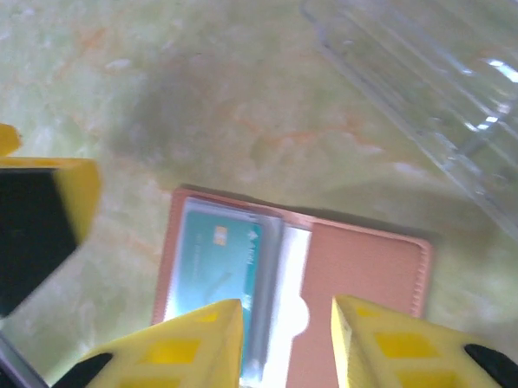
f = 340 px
If the gripper moved a little to the right in this view, would it get closer to the teal-green plastic credit card at pixel 213,262?
Answer: no
Suppose the open pinkish-brown leather-like card holder at pixel 369,262 moved straight down the image without any sideways drift. Would it end up in the left half of the frame?
Answer: no
